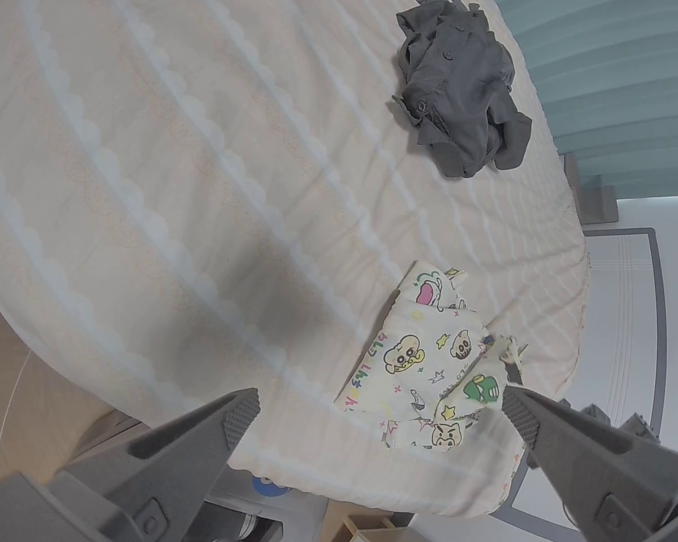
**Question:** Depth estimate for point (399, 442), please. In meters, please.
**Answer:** Approximately 0.272 m

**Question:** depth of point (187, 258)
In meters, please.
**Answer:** Approximately 0.180 m

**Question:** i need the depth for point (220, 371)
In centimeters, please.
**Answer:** Approximately 19.2 cm

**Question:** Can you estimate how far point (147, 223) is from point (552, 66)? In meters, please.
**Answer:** Approximately 1.643 m

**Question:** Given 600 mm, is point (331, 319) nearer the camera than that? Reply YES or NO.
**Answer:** YES

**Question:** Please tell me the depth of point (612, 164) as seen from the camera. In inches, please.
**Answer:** Approximately 37.1 in

